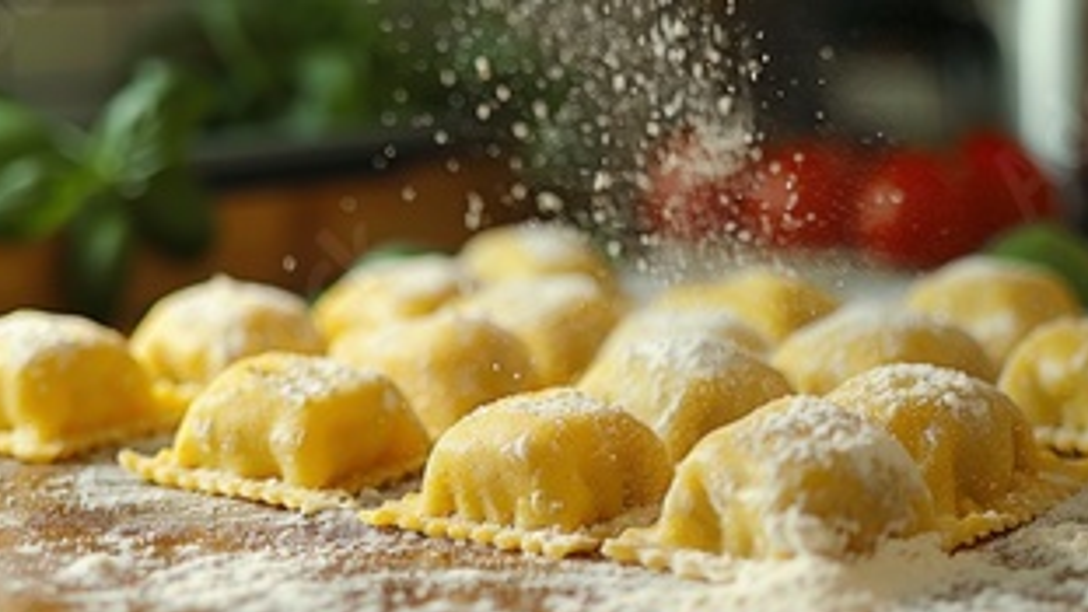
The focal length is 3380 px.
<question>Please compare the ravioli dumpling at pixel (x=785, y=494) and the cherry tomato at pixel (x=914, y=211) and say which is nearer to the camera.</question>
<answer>ravioli dumpling</answer>
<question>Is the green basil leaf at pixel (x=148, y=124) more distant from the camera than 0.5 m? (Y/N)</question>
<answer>Y</answer>
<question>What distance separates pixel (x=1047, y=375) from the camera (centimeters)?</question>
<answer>70.5</answer>
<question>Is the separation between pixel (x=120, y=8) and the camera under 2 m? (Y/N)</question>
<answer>Y</answer>
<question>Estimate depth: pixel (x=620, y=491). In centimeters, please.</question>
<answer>64.5</answer>
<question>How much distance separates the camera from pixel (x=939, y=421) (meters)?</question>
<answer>0.649</answer>
